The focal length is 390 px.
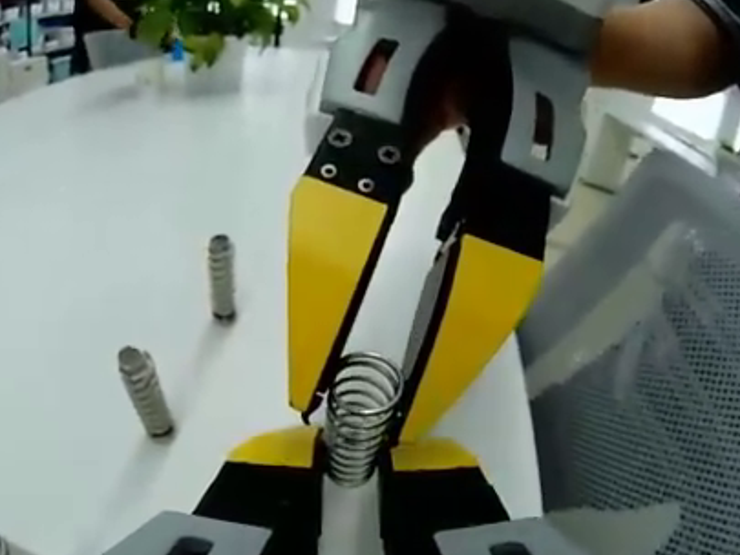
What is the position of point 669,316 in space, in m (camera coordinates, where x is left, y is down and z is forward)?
(-0.194, 0.030, 0.196)

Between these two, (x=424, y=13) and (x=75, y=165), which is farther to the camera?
(x=75, y=165)

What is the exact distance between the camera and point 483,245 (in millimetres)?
83

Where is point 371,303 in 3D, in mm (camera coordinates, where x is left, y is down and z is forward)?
(-1, 18, 264)

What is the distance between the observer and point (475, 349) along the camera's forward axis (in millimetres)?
79

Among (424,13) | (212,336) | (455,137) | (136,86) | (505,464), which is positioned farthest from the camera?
(136,86)

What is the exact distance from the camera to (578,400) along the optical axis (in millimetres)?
238

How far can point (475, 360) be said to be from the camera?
0.258 feet

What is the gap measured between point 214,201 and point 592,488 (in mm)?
384

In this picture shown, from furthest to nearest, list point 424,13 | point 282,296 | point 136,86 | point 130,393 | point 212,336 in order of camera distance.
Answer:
point 136,86 > point 282,296 > point 212,336 > point 130,393 > point 424,13

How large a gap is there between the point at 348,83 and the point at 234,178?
33.2 centimetres

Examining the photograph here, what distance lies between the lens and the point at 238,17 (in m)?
0.62

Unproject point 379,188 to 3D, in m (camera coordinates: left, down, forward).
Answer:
(-0.002, -0.019, 0.084)

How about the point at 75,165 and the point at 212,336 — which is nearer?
the point at 212,336

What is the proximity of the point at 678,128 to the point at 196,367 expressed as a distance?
4677mm

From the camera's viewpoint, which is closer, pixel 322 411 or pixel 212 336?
pixel 322 411

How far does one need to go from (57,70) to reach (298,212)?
4633 mm

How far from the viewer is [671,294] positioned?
7.72 inches

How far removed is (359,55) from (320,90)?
0.02 m

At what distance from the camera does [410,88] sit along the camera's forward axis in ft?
0.32

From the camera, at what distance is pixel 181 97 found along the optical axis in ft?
2.19

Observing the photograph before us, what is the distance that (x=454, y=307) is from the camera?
0.08m

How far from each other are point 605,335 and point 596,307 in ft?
0.07
